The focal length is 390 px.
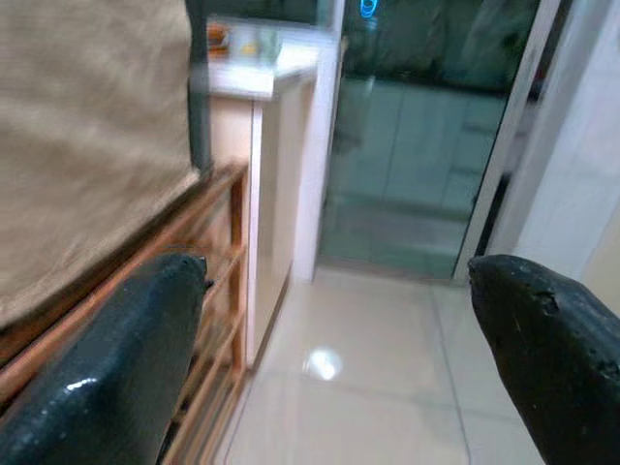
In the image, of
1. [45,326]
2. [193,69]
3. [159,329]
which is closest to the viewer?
[159,329]

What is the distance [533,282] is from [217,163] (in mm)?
728

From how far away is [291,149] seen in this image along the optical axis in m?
1.004

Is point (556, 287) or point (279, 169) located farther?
point (279, 169)

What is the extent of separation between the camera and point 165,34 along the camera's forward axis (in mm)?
432

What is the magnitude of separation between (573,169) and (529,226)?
0.643 feet

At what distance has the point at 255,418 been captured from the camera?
0.935 m

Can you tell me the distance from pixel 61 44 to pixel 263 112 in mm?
447

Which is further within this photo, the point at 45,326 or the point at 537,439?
the point at 45,326

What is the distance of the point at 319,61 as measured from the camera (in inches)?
43.67

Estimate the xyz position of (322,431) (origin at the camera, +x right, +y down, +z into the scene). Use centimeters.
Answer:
(2.7, 48.0, 91.9)

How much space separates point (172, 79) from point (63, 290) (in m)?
0.264

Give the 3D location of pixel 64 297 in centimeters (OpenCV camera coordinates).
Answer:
(-21.7, 6.3, 34.6)

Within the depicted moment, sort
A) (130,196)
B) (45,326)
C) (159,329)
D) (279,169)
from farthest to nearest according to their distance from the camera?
(279,169)
(130,196)
(45,326)
(159,329)

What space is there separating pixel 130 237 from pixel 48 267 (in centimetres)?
10.7

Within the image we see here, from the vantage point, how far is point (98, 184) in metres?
0.362

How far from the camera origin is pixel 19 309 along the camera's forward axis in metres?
0.303

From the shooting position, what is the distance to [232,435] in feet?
2.940

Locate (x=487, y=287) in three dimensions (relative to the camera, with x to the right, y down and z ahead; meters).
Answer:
(0.039, 0.013, 0.087)

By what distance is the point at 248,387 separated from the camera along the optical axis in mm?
1000

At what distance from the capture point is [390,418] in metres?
0.958

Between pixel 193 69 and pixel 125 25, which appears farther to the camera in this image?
pixel 193 69

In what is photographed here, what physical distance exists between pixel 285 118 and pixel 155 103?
485 mm
